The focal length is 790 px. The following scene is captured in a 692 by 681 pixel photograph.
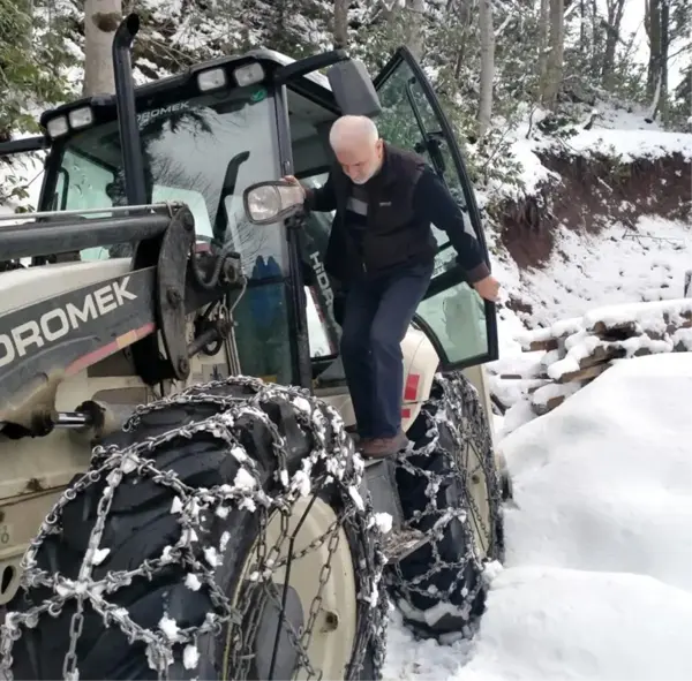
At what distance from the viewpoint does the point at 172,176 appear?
3098 mm

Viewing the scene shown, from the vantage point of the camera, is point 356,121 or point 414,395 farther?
point 414,395

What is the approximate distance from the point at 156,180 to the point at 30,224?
3.96 ft

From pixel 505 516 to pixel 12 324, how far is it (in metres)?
3.08

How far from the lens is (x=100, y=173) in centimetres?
338

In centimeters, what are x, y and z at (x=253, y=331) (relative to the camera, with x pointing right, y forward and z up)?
(-35, 296, 3)

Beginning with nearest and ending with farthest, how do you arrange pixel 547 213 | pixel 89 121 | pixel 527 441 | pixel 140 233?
pixel 140 233
pixel 89 121
pixel 527 441
pixel 547 213

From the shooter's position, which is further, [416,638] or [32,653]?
[416,638]

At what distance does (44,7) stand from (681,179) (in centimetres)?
1575

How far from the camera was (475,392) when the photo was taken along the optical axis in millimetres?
4254

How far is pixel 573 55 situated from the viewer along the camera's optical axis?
21859 millimetres

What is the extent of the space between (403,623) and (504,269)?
11859mm

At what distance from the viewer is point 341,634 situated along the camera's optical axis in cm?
233

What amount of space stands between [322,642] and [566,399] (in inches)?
155

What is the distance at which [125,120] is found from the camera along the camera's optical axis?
2494 millimetres

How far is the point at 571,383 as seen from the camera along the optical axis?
6.49 m

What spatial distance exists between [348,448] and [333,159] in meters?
1.65

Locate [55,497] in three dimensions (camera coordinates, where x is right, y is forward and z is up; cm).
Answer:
(-75, 202, -40)

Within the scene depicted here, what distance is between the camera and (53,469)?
2.02m

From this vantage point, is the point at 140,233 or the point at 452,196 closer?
the point at 140,233

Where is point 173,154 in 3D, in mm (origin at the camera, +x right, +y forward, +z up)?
(-679, 3096, 731)

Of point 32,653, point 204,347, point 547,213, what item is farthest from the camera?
point 547,213

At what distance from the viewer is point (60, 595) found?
1530 mm
